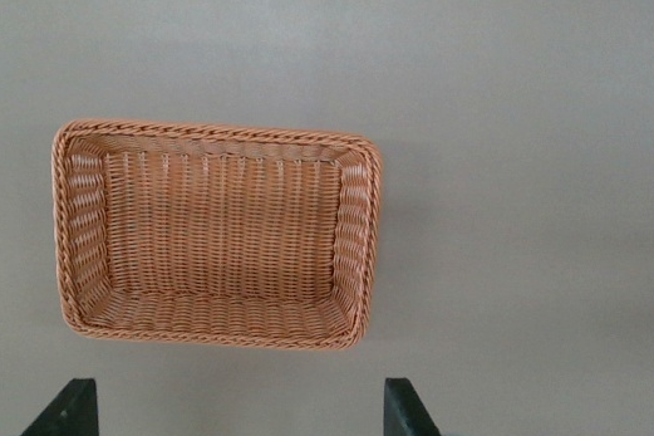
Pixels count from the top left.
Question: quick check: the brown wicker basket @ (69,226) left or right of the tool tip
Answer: left

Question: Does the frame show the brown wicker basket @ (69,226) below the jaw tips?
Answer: no

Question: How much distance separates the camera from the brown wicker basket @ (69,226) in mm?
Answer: 528 mm

